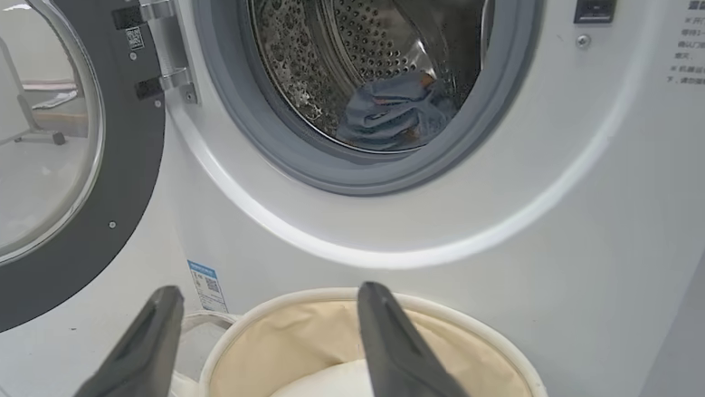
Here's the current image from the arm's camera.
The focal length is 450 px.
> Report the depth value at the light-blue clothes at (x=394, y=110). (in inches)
21.3
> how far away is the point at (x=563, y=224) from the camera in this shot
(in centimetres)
38.5
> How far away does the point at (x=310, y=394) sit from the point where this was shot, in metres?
0.498
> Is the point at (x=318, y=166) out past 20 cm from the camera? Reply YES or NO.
YES
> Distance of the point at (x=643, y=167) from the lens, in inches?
13.4
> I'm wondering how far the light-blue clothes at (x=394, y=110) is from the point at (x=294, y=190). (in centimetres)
14.8
